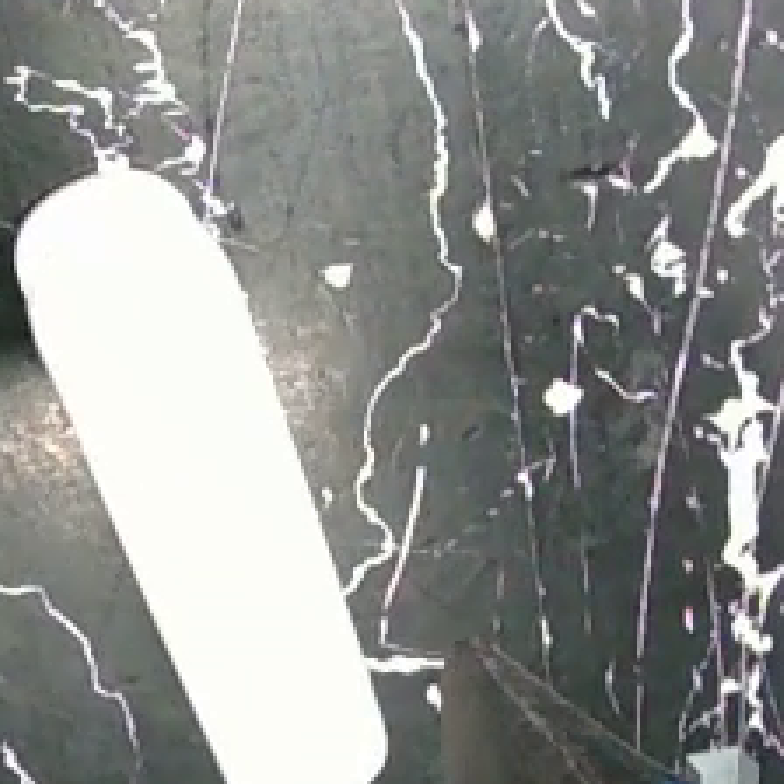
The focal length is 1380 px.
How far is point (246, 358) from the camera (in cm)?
19.0
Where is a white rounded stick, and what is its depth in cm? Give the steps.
Pixel: (148, 344)
Endpoints: (115, 531), (296, 454)
Span in pixels = √((296 - 115)² + (531 - 454)²) = 197 px
Physical span ≈ 2.8 cm
Distance from the camera = focal length × physical span / span in pixels = 1380 × 2.8 / 197 = 19.6 cm
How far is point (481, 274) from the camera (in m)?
0.238
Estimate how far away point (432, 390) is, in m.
0.245
